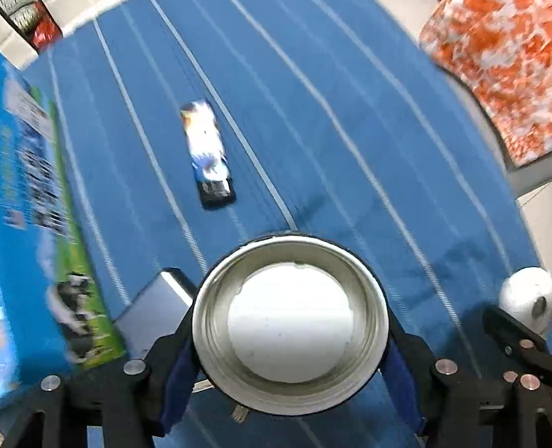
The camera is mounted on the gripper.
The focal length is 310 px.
From the camera's viewpoint, the farther of point column 69, row 149 and point column 52, row 325 is point column 69, row 149.
Point column 100, row 385 sits 6.9 cm from the camera.
Depth-wise, of point column 436, row 333 and point column 207, row 318, the nearer is point column 207, row 318.
Between point column 255, row 27 and point column 481, row 36, the one closer to the camera is point column 255, row 27.
Between point column 481, row 36 and point column 100, row 385, the distance is 70.0 cm.
